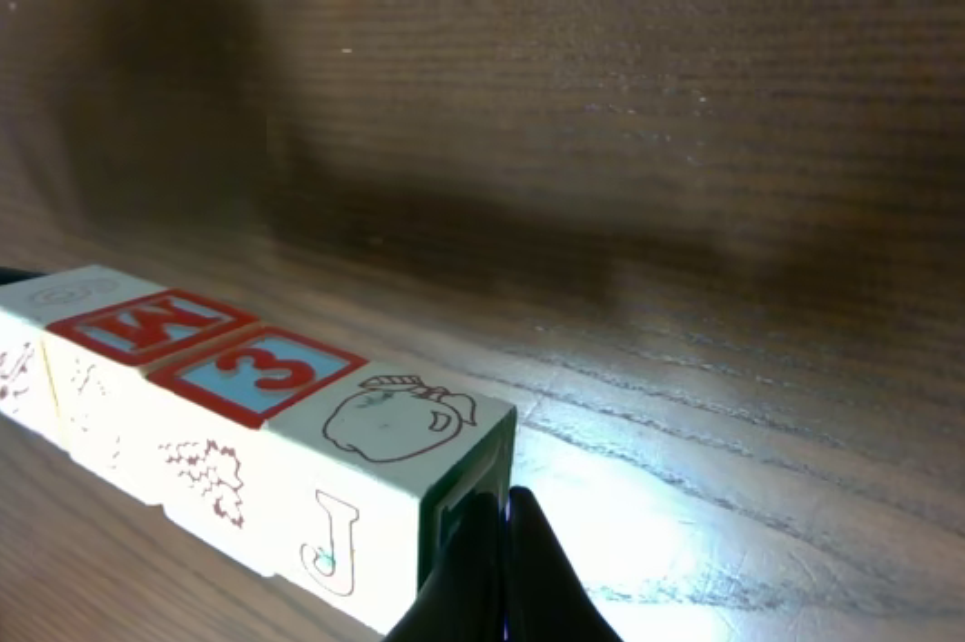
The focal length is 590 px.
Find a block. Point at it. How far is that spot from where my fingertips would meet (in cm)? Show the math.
Where the fingertips would meet: pixel (486, 539), depth ≈ 9.5 cm
Block: pixel (370, 443), depth ≈ 9.3 cm
Ahead = object depth - fingertip depth = 9.3 - 9.5 = -0.2 cm
Right of the fingertips ≈ -1.8 cm
Down from the fingertips ≈ -1.6 cm
Straight-line distance = √(ahead² + right² + down²) = √((-0.2)² + (-1.8)² + (-1.6)²) = 2.4 cm
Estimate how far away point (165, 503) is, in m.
0.111
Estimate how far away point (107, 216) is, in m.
0.233
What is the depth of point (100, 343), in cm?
11.4
